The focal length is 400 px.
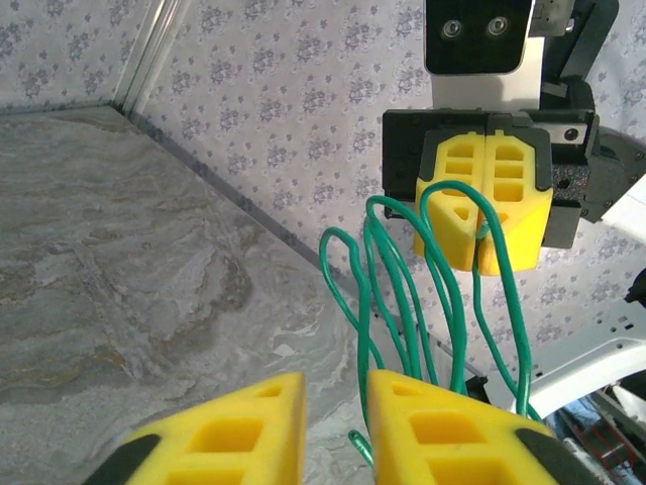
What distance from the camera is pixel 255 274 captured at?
2.073ft

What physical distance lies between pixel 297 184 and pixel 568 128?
0.628 meters

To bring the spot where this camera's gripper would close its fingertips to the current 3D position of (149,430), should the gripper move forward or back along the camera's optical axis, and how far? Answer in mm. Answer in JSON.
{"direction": "back", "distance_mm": 27}

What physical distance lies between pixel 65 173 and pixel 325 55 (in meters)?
0.450

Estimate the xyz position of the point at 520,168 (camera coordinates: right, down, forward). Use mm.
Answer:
(77, -30, 158)

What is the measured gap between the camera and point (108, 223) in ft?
1.708

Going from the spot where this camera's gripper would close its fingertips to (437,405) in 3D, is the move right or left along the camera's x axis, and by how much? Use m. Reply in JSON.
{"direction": "right", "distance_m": 0.019}

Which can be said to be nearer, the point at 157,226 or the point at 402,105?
the point at 157,226

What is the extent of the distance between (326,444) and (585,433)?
27.07 inches

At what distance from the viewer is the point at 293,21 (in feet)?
2.220

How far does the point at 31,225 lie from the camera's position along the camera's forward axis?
0.447m

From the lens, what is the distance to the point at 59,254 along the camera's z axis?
1.453 feet

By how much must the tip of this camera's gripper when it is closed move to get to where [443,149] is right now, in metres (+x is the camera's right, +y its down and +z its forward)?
(0.049, -0.076, 0.079)

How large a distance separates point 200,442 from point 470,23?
17.9cm

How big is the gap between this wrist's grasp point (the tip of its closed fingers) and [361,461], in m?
0.464

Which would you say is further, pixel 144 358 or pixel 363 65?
pixel 363 65

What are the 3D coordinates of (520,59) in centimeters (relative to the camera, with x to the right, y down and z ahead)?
(8.3, -8.0, 17.0)

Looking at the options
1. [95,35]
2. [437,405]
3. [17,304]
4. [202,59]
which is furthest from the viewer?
[202,59]

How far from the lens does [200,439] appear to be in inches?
2.55

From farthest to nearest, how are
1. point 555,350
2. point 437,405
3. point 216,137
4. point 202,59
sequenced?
point 216,137 > point 202,59 > point 555,350 > point 437,405

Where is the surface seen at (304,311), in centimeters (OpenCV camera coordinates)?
(-3.8, 11.0, 63.9)

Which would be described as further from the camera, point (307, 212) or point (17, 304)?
point (307, 212)

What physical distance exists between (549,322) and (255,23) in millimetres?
789

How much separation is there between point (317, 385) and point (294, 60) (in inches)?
21.44

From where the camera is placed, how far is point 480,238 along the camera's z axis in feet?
0.459

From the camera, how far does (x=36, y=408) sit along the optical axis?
327 millimetres

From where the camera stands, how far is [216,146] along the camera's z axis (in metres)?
0.796
